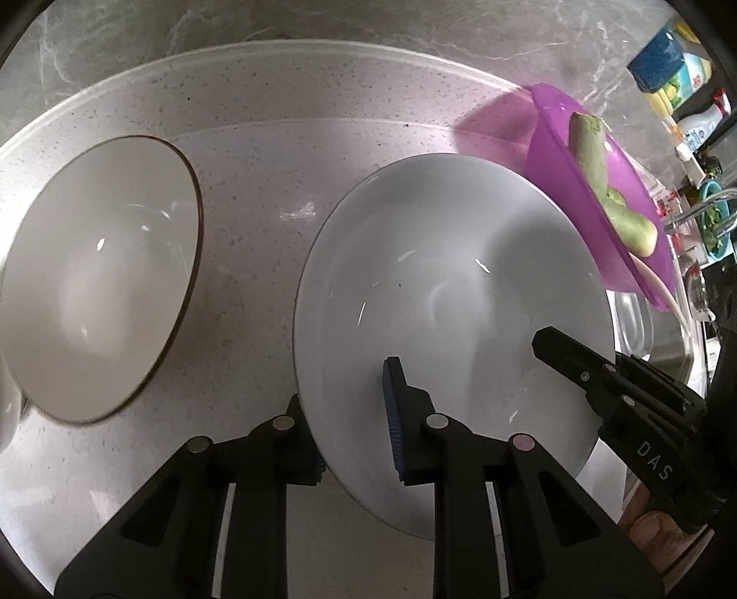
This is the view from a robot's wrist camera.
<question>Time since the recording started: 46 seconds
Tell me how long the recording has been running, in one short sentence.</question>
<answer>The recording has been running for 46 seconds.</answer>
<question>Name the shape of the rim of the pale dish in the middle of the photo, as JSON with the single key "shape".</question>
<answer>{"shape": "round"}</answer>
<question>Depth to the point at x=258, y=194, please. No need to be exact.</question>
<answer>~0.13 m</answer>
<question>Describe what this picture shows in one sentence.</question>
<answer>A black gripper reaches toward a pale round dish standing on a speckled whitish surface, with another pale dish to the left and a purple container holding green vegetables at the upper right.</answer>
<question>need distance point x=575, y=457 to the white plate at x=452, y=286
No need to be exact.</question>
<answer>~0.12 m</answer>
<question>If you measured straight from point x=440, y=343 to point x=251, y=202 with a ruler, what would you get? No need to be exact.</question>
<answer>~0.12 m</answer>
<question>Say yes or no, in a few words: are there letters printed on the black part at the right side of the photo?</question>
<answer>Yes, there are letters.</answer>
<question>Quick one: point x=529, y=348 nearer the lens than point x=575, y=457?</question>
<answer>no</answer>
